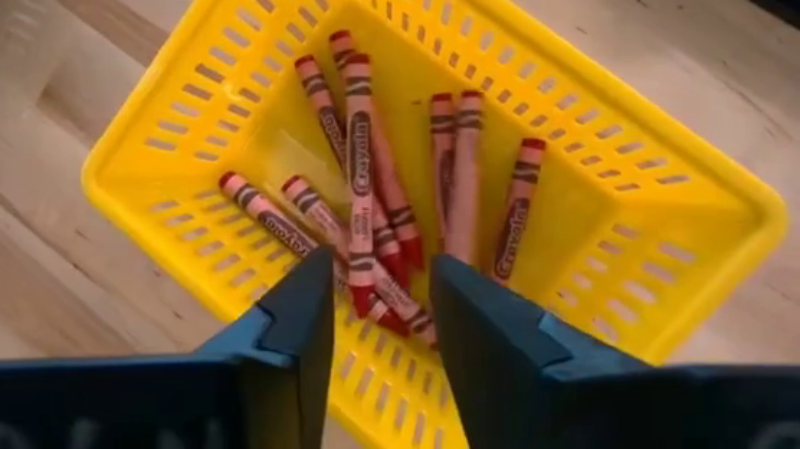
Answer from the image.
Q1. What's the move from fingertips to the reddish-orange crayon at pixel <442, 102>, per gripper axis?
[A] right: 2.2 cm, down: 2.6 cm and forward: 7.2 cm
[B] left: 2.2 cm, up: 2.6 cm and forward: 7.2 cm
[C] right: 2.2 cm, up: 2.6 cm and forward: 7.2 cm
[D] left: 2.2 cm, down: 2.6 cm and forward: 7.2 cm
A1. [C]

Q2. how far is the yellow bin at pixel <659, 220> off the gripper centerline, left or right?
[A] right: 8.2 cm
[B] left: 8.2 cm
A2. [A]

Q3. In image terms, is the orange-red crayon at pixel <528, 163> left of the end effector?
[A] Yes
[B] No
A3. [B]

